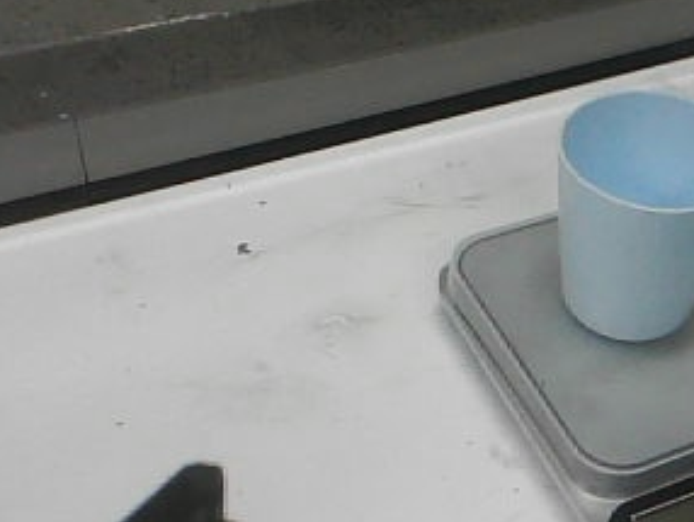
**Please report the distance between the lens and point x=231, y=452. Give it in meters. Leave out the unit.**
0.498

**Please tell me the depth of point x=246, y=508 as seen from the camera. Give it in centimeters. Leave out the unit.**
47.7

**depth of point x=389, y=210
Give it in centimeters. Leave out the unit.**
61.2

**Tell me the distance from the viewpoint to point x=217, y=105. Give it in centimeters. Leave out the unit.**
61.6

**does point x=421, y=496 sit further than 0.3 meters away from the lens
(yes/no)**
yes

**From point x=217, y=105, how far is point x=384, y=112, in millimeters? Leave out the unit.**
101

